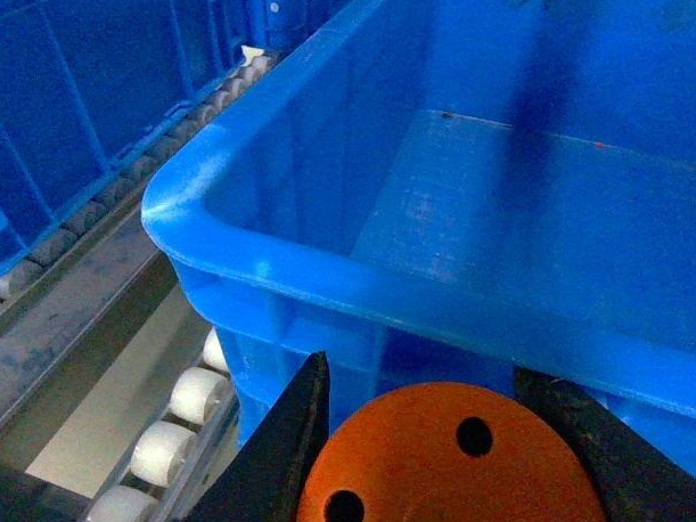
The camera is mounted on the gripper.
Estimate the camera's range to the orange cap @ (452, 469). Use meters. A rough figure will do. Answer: about 0.07 meters
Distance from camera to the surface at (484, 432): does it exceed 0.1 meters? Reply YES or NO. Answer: NO
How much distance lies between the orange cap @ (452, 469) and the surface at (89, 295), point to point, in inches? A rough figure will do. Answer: about 11 inches
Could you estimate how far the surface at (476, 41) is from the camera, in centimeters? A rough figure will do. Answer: about 42 centimeters
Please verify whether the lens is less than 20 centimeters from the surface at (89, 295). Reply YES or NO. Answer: NO
